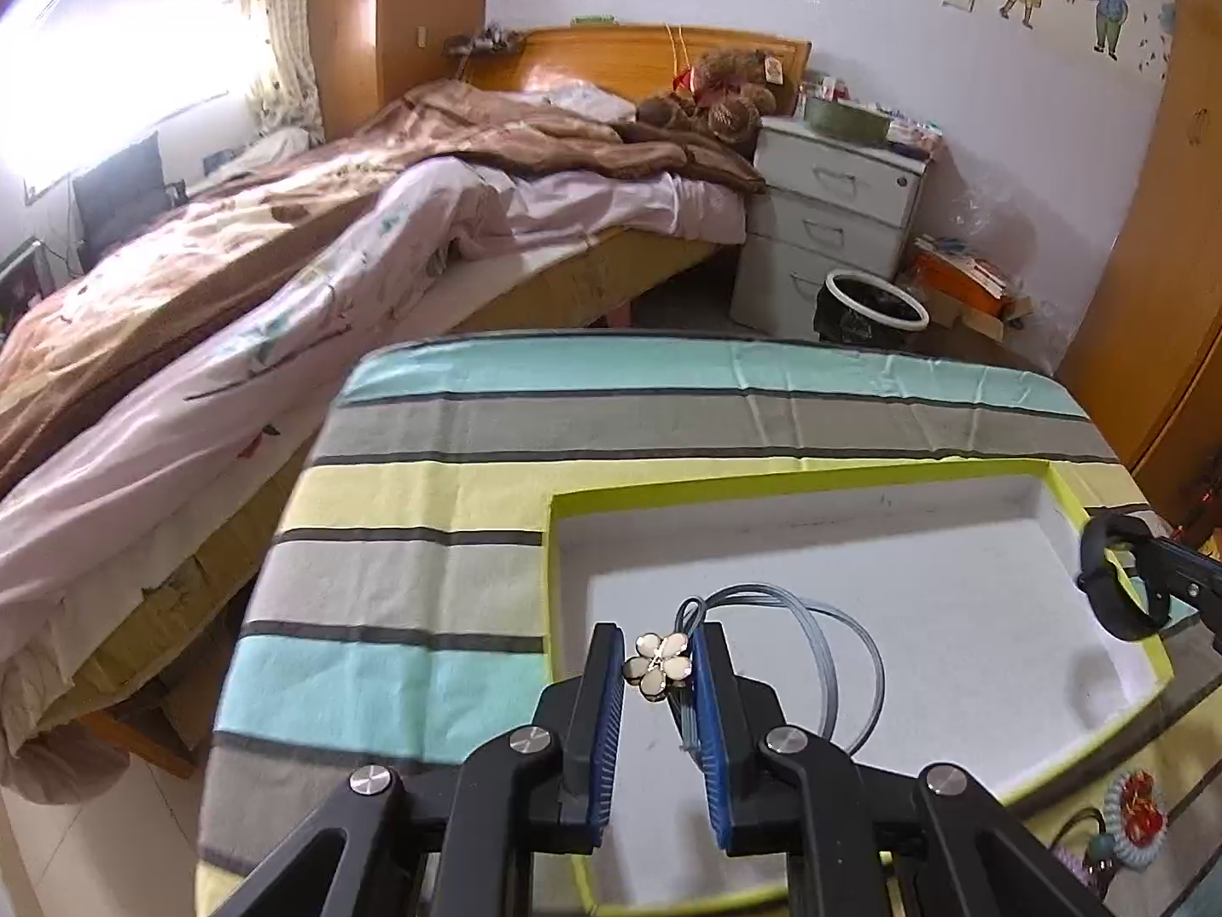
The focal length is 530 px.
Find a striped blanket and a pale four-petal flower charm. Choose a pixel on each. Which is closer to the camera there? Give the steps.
Striped blanket: at (394, 627), depth: about 18.3 cm
Pale four-petal flower charm: at (660, 666), depth: about 11.8 cm
Compare the depths: 11.8 < 18.3
Answer: pale four-petal flower charm
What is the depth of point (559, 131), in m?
0.976
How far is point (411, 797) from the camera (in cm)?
6.5
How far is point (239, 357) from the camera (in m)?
0.365
